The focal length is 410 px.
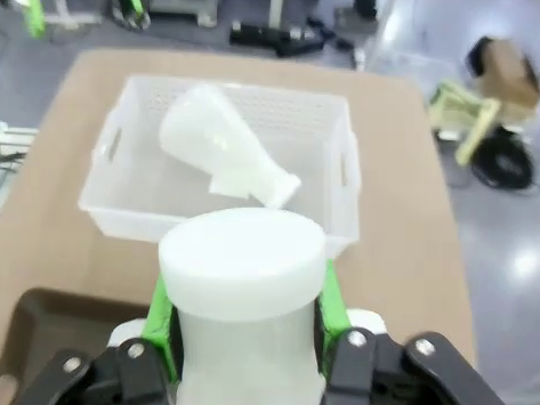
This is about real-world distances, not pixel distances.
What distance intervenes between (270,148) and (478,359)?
124.2cm

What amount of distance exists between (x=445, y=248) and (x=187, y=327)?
0.459 metres

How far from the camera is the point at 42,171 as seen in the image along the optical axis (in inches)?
19.71

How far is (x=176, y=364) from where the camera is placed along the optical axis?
0.117 metres

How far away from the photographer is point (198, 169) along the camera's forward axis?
529 millimetres

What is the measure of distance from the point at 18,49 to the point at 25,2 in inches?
86.87

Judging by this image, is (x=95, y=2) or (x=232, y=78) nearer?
(x=232, y=78)

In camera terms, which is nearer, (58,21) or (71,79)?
(71,79)

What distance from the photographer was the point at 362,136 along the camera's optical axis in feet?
1.951

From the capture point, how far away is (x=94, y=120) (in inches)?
22.10

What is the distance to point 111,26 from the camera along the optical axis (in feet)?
6.921

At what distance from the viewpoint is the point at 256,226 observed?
13.2 centimetres

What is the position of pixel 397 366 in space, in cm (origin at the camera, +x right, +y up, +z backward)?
(3.5, -4.4, -10.2)

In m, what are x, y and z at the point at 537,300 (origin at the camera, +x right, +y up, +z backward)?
(1.124, -0.410, -1.455)

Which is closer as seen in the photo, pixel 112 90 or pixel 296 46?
pixel 112 90

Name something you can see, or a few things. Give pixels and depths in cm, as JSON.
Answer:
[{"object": "flask", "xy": [241, 290], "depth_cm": 10.8}]

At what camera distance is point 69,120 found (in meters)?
0.556

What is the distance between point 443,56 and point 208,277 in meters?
2.594
